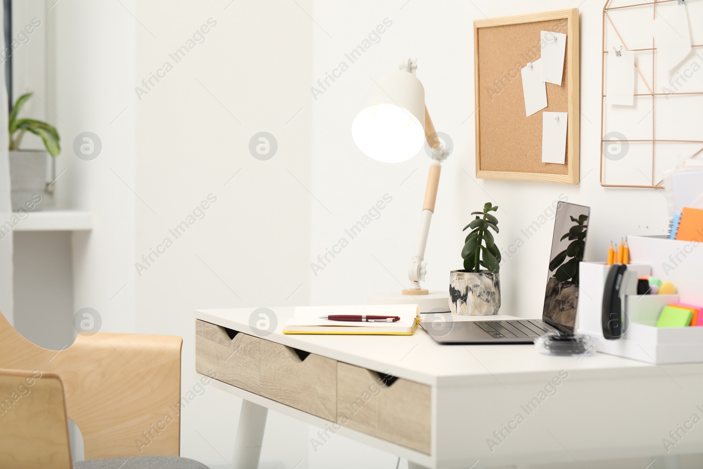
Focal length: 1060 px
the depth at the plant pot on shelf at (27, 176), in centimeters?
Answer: 288.9
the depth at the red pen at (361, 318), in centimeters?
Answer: 187.7
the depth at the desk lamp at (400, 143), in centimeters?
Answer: 216.3
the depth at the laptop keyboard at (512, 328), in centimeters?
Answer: 186.5
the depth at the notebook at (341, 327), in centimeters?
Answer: 183.4
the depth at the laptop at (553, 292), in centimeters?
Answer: 190.0
